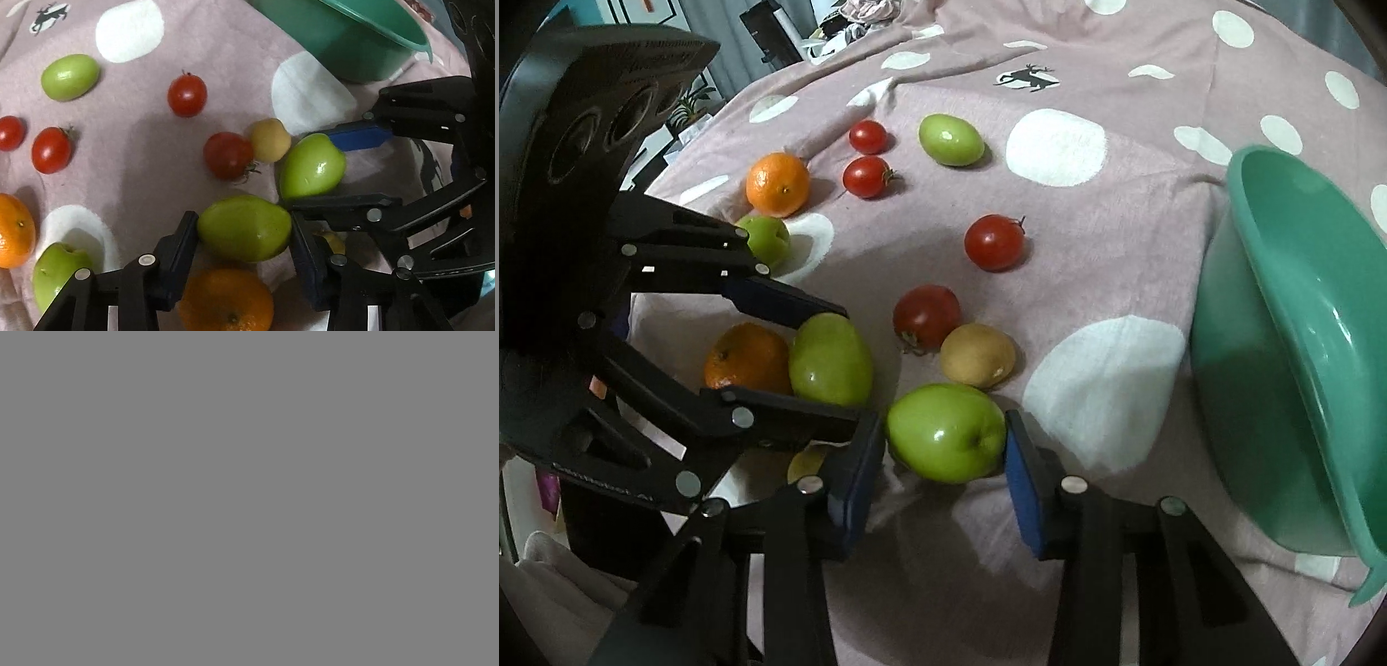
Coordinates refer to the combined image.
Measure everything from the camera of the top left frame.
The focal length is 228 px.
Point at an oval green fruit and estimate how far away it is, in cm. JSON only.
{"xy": [243, 229], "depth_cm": 9.4}
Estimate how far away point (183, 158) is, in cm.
14.0
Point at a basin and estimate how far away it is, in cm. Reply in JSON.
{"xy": [338, 21], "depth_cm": 13.1}
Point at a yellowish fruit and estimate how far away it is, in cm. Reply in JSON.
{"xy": [270, 141], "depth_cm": 13.2}
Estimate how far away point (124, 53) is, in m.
0.17
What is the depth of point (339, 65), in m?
0.17
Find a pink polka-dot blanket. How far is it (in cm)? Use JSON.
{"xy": [171, 27], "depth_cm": 18.5}
